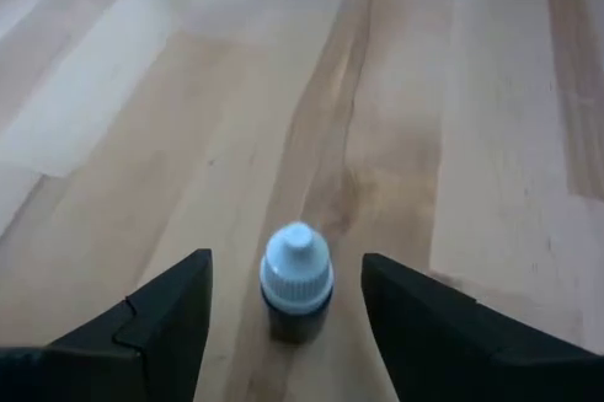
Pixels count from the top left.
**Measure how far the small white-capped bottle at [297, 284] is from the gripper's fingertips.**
approximately 2.1 centimetres

